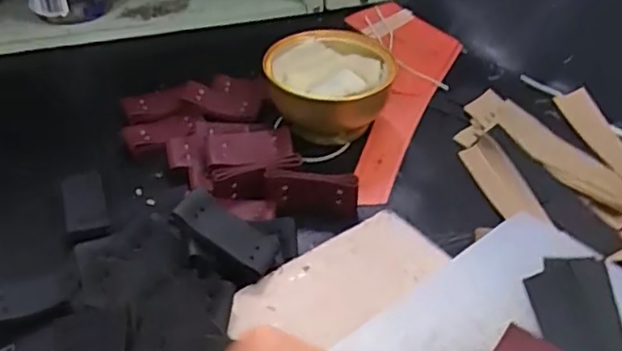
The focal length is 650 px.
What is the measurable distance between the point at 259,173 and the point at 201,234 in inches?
3.45

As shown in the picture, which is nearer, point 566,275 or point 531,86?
point 566,275

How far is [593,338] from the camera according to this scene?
1.013 ft

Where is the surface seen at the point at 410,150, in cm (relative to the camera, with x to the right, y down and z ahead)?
(7.7, -2.0, 49.6)

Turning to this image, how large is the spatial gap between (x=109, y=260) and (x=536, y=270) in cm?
23.2

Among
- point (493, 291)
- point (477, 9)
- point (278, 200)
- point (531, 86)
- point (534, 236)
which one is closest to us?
point (493, 291)

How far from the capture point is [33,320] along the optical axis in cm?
36.5

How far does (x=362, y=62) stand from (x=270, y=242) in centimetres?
20.7

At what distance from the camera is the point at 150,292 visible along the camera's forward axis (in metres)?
0.329

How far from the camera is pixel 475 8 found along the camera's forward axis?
64.6 centimetres

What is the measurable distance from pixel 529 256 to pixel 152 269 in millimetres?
203

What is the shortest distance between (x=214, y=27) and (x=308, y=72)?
179 millimetres

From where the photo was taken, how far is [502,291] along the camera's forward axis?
328mm

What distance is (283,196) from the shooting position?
0.443m

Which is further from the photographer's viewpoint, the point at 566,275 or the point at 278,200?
the point at 278,200

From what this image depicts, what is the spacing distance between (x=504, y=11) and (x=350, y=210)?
29.2 centimetres

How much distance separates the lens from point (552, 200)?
0.451 m

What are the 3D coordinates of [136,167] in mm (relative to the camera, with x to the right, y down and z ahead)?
(-129, -6, 478)

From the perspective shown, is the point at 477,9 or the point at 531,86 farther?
the point at 477,9

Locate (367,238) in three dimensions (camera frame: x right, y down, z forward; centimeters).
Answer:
(3.4, 3.8, 39.0)

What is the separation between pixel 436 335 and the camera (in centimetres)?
31.0

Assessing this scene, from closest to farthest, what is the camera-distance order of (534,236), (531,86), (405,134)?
(534,236) → (405,134) → (531,86)

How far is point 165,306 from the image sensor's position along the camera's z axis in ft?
1.049
